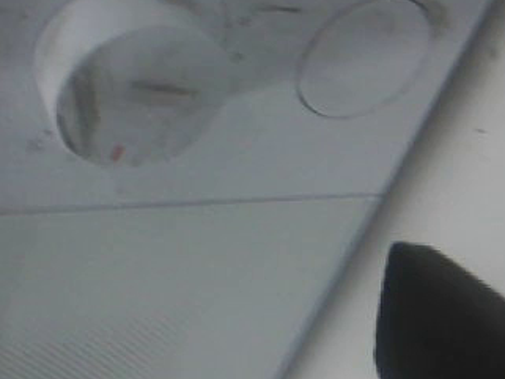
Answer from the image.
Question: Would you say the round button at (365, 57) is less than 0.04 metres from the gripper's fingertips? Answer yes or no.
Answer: no

